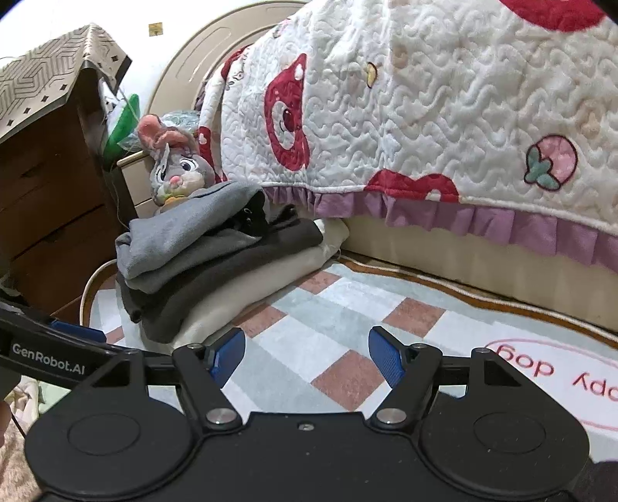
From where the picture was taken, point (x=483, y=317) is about 32.8 cm away.
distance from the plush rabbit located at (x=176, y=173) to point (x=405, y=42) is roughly 68.4 cm
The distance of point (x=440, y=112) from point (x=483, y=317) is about 27.8 cm.
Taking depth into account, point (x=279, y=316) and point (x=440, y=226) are 28.5 cm apart.
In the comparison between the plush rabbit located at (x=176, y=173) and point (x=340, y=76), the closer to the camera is point (x=340, y=76).
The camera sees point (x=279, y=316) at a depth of 45.6 cm.
